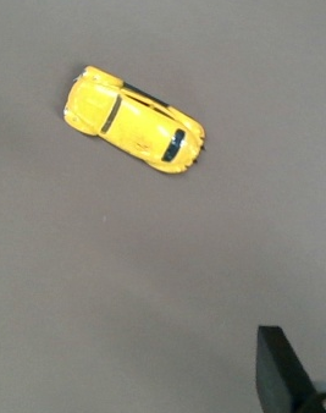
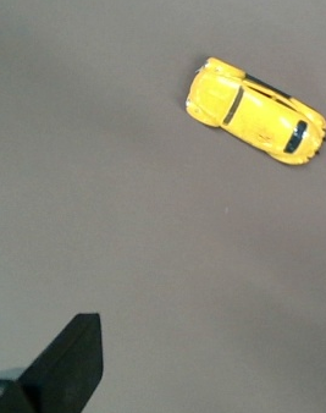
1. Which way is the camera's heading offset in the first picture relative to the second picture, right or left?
right
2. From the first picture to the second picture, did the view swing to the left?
yes
